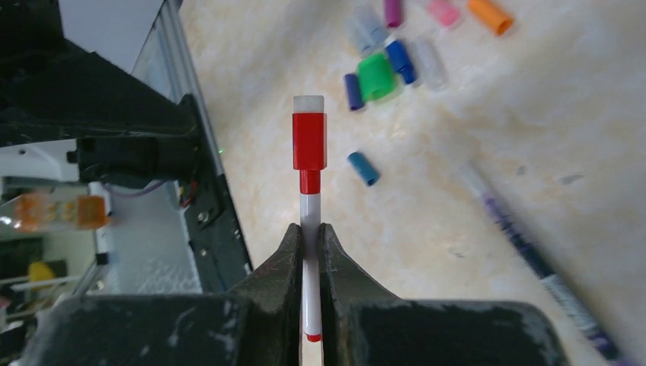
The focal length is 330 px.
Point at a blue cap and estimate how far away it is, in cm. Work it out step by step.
Pixel: (395, 49)
Edges: (391, 42), (410, 83)
Size in the image = √((410 - 391)² + (83 - 42)²) = 45 px
Real size ≈ 3.5 cm
Depth = focal length · real size / size in the image = 330 · 3.5 / 45 = 25.7 cm
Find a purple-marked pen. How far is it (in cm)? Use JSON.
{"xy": [573, 306], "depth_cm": 17.8}
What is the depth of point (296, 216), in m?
0.337
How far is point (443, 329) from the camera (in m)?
0.033
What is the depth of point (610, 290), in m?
0.172
